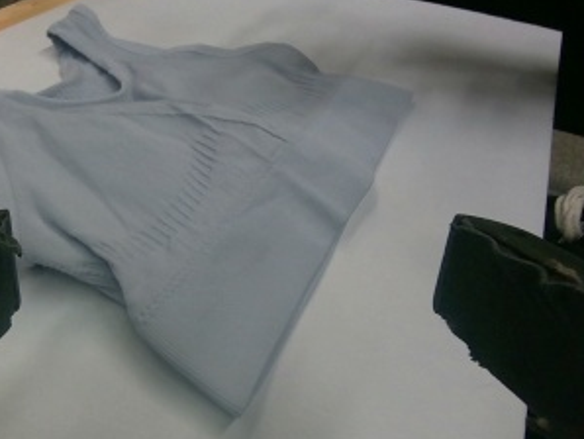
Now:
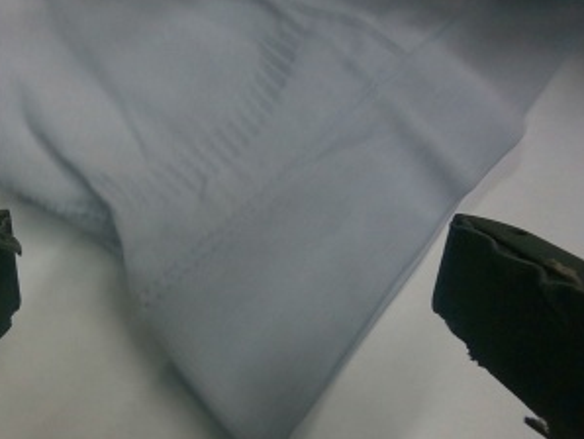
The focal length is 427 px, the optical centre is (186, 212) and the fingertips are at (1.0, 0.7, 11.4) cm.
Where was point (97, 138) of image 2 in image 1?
[90, 219]
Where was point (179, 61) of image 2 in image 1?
[138, 162]
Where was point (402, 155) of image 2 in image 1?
[297, 206]
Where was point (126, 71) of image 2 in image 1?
[102, 173]
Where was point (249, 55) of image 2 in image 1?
[185, 153]
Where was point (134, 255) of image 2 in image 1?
[130, 292]
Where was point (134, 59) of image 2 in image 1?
[106, 164]
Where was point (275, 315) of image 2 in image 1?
[230, 320]
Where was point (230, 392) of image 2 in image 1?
[209, 370]
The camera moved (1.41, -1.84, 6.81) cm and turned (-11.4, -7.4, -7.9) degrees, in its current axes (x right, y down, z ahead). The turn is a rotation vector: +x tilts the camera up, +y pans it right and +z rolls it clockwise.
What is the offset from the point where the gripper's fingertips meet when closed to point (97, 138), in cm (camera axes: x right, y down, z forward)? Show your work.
Same point in image 1: (90, 219)
Lens distortion: small
Corrected for the turn = (90, 219) rotated by (11.4, 7.4, 7.9) degrees = (151, 124)
Shift in x = 151 - 97 = 54 px
Pixels from centre = 151 - 186 = -35 px
Depth = (focal length * move right - pixels from centre * move ahead) / shift = (427 * 1.41 - (-35) * 6.81) / 54 = (602.07 - (-238.35)) / 54 = 840.42 / 54 = 15.6 cm
Right of the camera = (x - centre x) * depth / focal length = (97 - 186) * 15.6 / 427 = -3.3 cm
Down from the camera = (y - centre y) * depth / focal length = (138 - 212) * 15.6 / 427 = -2.7 cm
From the fingertips = (right, down, depth) - fingertips = (-3.3, -2.7, 15.6) - (1.0, 0.7, 11.4) = (-4.3, -3.4, 4.2) cm
Is that point where the fingertips would close? no
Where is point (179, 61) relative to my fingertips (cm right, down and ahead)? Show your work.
Same point in image 1: (138, 162)
Lens distortion: small
Corrected for the turn = (138, 162) rotated by (11.4, 7.4, 7.9) degrees = (206, 71)
Shift in x = 206 - 179 = 27 px
Pixels from centre = 206 - 186 = 20 px
Depth = (focal length * move right - pixels from centre * move ahead) / shift = (427 * 1.41 - 20 * 6.81) / 27 = (602.07 - 136.2) / 27 = 465.87 / 27 = 17.3 cm
Right of the camera = (x - centre x) * depth / focal length = (179 - 186) * 17.3 / 427 = -0.3 cm
Down from the camera = (y - centre y) * depth / focal length = (61 - 212) * 17.3 / 427 = -6.1 cm
From the fingertips = (right, down, depth) - fingertips = (-0.3, -6.1, 17.3) - (1.0, 0.7, 11.4) = (-1.3, -6.8, 5.9) cm
Is that point where the fingertips would close? no
